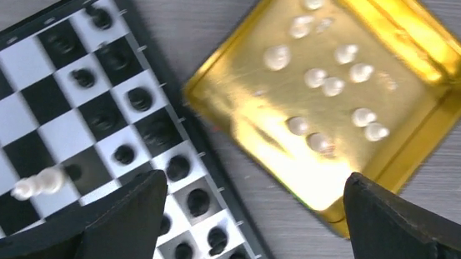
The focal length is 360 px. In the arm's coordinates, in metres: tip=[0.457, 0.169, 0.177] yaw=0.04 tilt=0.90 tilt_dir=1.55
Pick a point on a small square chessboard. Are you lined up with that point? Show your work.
Small square chessboard: at (56, 97)
Spot straight below the gripper: (239, 160)
Gap right in the image ~ -0.142 m
Gap up in the image ~ 0.051 m
Image right, in the arm's axes = (cos(yaw), sin(yaw)) = (cos(0.04), sin(0.04)) = (0.999, 0.040)
Image up, in the arm's axes = (-sin(yaw), cos(yaw)) = (-0.040, 0.999)
Move = gap right * image right + gap up * image up = -0.142 * (0.999, 0.040) + 0.051 * (-0.040, 0.999) = (-0.144, 0.045) m
Goal = tip + move = (0.457, 0.169) + (-0.144, 0.045) = (0.313, 0.214) m
Length of the move = sqrt((-0.144)**2 + 0.045**2) = 0.151 m
Lined up (within 0.02 m)? 0.151 >= 0.02, so no
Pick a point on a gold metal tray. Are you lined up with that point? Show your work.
Gold metal tray: at (247, 92)
Spot straight below the gripper: (239, 160)
Gap right in the image ~ 0.006 m
Gap up in the image ~ 0.057 m
Image right, in the arm's axes = (cos(yaw), sin(yaw)) = (cos(0.04), sin(0.04)) = (0.999, 0.040)
Image up, in the arm's axes = (-sin(yaw), cos(yaw)) = (-0.040, 0.999)
Move = gap right * image right + gap up * image up = 0.006 * (0.999, 0.040) + 0.057 * (-0.040, 0.999) = (0.004, 0.057) m
Goal = tip + move = (0.457, 0.169) + (0.004, 0.057) = (0.461, 0.226) m
Length of the move = sqrt(0.004**2 + 0.057**2) = 0.057 m
Lined up (within 0.02 m)? 0.057 >= 0.02, so no
